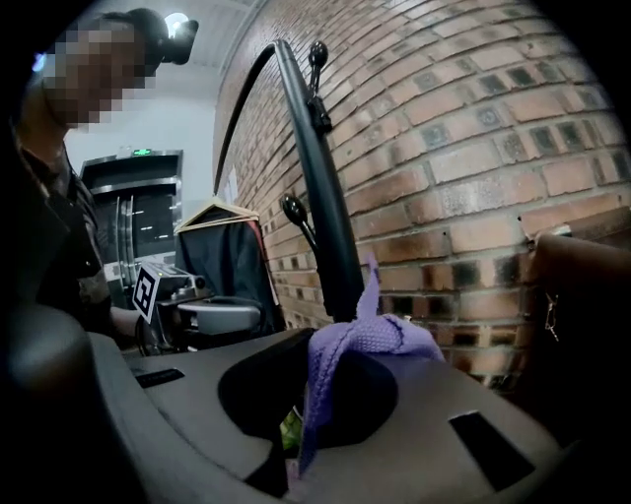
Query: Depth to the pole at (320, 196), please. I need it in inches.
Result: 3.7 in or so.
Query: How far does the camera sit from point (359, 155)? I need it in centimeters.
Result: Looks like 29.9 cm.
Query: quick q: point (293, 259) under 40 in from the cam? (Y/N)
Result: Y
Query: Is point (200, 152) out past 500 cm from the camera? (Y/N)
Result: N
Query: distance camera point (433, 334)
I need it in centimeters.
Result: Roughly 23.6 cm from the viewpoint.
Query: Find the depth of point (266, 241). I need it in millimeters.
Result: Roughly 724 mm.
